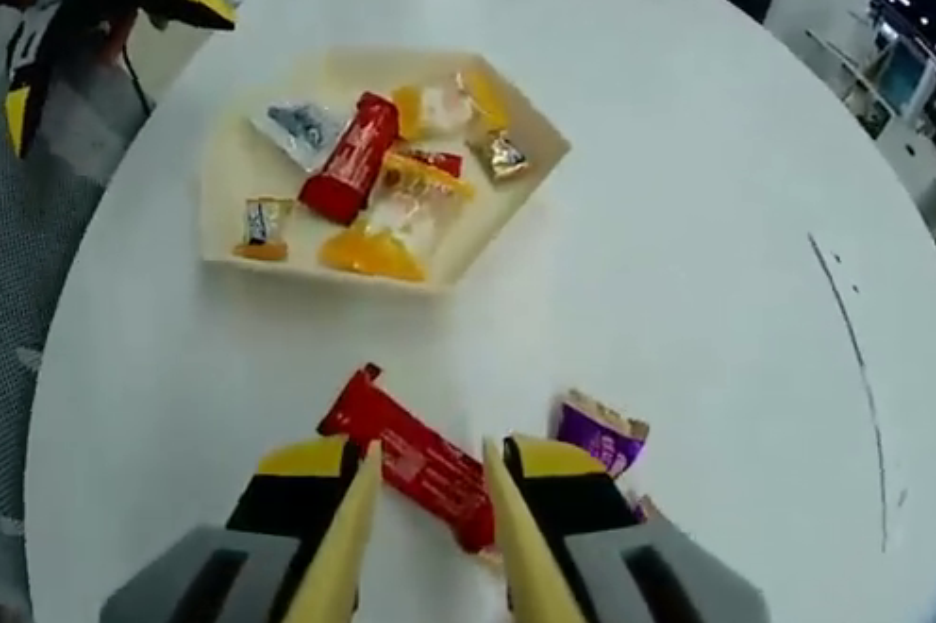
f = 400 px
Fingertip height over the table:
3.1 cm
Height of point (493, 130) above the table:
1.6 cm
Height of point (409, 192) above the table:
2.3 cm
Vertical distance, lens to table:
16.8 cm
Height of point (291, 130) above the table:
2.0 cm
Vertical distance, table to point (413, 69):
2.0 cm
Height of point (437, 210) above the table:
1.7 cm
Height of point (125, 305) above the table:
0.0 cm
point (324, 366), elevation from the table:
0.0 cm
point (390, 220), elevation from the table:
2.2 cm
